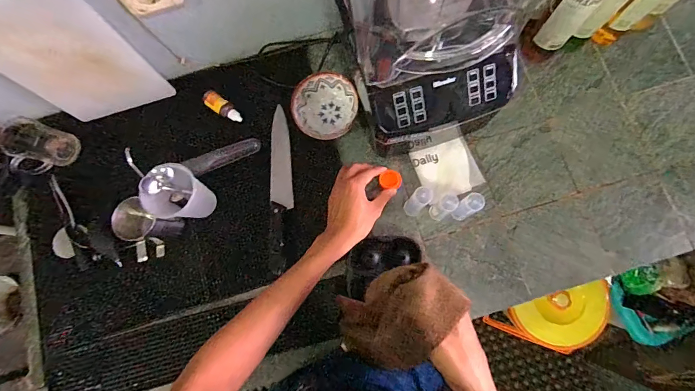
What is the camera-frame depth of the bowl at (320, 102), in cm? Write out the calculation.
Edge pixels: (324, 71), (324, 140)
Real span across the line of sight ≈ 13.1 cm
Apparent span = 140 - 71 = 69 px
Focal length ≈ 360 px
Depth = focal length · real span / apparent span = 360 · 13.1 / 69 = 68.3 cm
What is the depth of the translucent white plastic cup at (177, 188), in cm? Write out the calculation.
Edge pixels: (138, 196), (215, 196)
Real span across the line of sight ≈ 13.4 cm
Apparent span = 215 - 138 = 77 px
Depth = focal length · real span / apparent span = 360 · 13.4 / 77 = 62.6 cm
